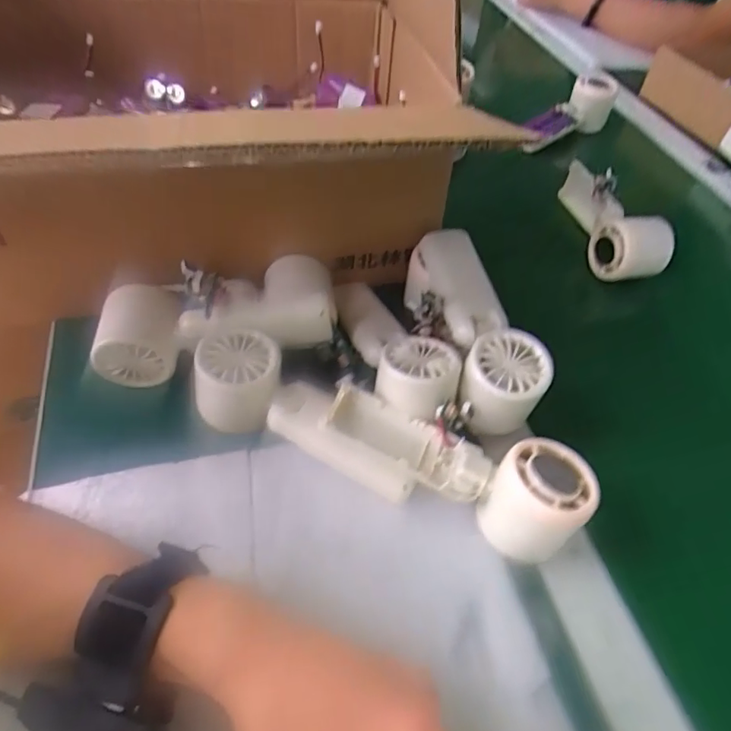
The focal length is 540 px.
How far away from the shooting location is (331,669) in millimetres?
217

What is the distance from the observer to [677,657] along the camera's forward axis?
51.0cm

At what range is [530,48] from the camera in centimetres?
104.4

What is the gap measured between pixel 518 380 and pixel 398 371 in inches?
3.05

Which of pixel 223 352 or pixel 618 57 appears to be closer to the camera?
pixel 223 352

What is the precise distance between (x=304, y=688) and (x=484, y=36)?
4.882 ft

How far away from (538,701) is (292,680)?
5.61 inches

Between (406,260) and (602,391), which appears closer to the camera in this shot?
(406,260)

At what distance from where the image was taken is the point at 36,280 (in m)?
0.393

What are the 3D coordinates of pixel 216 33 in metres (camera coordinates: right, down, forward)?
(-0.156, -0.348, 0.561)

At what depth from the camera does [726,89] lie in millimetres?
776

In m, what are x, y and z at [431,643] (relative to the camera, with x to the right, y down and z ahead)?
(0.035, 0.148, 0.285)

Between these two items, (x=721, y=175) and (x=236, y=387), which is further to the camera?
(x=721, y=175)

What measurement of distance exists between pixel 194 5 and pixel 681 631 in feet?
2.434

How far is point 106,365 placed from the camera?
0.371 m

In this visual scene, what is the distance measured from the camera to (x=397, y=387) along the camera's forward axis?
13.76 inches

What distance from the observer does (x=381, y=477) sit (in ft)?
1.102

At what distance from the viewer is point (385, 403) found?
356 mm

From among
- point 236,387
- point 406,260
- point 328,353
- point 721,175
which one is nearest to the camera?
point 236,387

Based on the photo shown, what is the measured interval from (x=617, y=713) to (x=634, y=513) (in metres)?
0.312

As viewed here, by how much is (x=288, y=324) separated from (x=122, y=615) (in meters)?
0.204

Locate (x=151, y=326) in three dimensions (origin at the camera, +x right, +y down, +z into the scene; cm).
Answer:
(-14.6, -2.7, 36.7)

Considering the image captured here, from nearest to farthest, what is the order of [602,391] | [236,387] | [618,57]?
1. [236,387]
2. [602,391]
3. [618,57]
